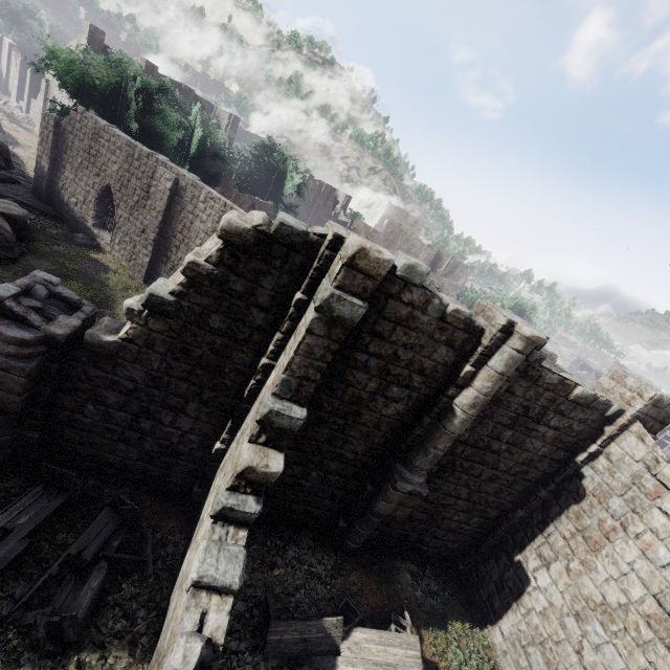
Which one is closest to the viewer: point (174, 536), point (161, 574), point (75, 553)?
point (75, 553)

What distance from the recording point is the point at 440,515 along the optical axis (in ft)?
34.6

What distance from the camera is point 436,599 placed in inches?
408

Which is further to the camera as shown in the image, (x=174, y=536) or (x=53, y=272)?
(x=53, y=272)

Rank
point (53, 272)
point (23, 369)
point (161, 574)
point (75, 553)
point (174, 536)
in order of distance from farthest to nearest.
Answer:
1. point (53, 272)
2. point (174, 536)
3. point (161, 574)
4. point (75, 553)
5. point (23, 369)

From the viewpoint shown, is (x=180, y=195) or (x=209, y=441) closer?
(x=209, y=441)

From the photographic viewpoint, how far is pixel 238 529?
6.45 m

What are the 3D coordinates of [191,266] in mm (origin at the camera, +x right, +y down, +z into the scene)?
(-2753, -1311, 6406)

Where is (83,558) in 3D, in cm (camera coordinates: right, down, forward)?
(-508, 451, 676)

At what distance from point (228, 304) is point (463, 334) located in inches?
207

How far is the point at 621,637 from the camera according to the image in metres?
7.50

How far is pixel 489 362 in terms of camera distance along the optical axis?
7.73 meters

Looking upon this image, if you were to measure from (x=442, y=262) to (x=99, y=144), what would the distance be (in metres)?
72.1

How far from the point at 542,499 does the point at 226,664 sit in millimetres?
9209

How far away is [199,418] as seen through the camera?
26.6ft

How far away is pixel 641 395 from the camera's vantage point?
8.85 metres

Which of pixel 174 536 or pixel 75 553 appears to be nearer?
pixel 75 553

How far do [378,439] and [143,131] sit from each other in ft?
106

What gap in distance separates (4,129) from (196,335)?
44781mm

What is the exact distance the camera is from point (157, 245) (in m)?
18.6

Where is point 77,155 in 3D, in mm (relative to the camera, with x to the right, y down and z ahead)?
(-15272, -10669, 19906)

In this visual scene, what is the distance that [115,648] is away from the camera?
239 inches

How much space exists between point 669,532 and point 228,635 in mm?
9926
